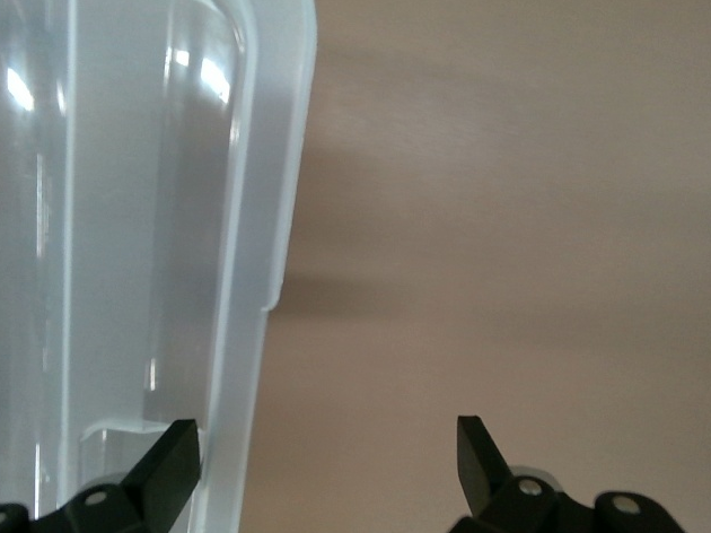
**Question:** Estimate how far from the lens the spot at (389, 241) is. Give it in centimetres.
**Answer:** about 30.5 centimeters

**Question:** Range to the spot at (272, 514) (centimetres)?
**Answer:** about 35.4 centimeters

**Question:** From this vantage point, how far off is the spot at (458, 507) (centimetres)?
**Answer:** about 36.4 centimeters

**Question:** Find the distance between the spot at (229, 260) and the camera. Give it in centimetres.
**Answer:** about 18.1 centimeters

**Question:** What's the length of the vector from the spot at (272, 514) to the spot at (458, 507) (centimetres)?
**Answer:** about 15.5 centimeters

